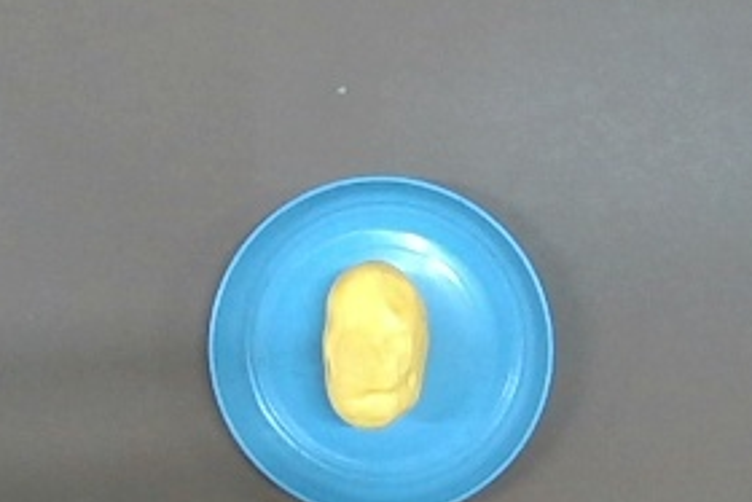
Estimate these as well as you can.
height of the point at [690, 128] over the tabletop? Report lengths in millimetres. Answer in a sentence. Its height is 0 mm.
